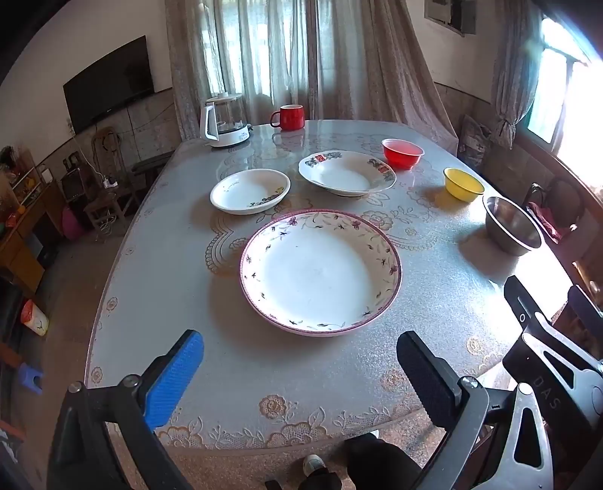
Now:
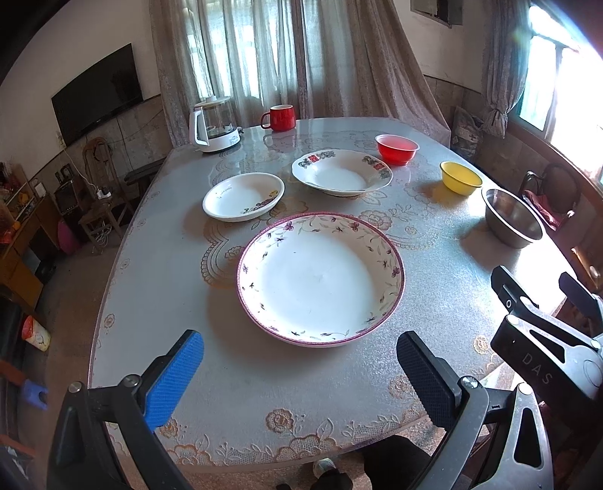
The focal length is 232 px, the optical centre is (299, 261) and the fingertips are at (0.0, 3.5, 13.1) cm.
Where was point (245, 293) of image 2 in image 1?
[247, 281]
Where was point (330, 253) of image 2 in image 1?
[331, 249]
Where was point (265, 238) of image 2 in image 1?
[268, 231]
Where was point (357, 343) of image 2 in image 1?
[352, 336]
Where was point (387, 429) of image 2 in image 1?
[377, 422]
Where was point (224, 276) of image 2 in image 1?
[227, 266]
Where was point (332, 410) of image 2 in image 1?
[325, 399]
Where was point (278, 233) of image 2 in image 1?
[281, 228]
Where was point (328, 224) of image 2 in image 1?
[331, 222]
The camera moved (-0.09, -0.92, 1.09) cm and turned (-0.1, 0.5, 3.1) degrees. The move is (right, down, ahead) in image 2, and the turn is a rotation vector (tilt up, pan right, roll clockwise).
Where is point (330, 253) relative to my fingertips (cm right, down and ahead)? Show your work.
In image 1: (331, 249)
Lens distortion: small
With the camera's turn undone = (331, 249) rotated by (0.1, -0.5, -3.1) degrees = (328, 247)
Shift in y = 247 - 253 = -6 px, too small to triangulate
Depth ≈ 31.0 cm
Right of the camera = (x - centre x) × depth / focal length = (330 - 299) × 31.0 / 232 = 4.1 cm
Down from the camera = (y - centre y) × depth / focal length = (253 - 261) × 31.0 / 232 = -1.1 cm
Offset = (right, down, depth) - fingertips = (4.1, -1.1, 31.0) - (0.0, 3.5, 13.1) = (4.1, -4.6, 17.9) cm
Between the fingers? no
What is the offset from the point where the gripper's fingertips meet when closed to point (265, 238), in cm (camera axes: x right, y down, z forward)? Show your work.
In image 1: (268, 231)
Lens distortion: small
With the camera's turn undone = (268, 231) rotated by (0.1, -0.5, -3.1) degrees = (264, 232)
Shift in y = 232 - 238 = -6 px, too small to triangulate
Depth ≈ 31.5 cm
Right of the camera = (x - centre x) × depth / focal length = (265 - 299) × 31.5 / 232 = -4.6 cm
Down from the camera = (y - centre y) × depth / focal length = (238 - 261) × 31.5 / 232 = -3.1 cm
Offset = (right, down, depth) - fingertips = (-4.6, -3.1, 31.5) - (0.0, 3.5, 13.1) = (-4.6, -6.6, 18.4) cm
Between the fingers? no
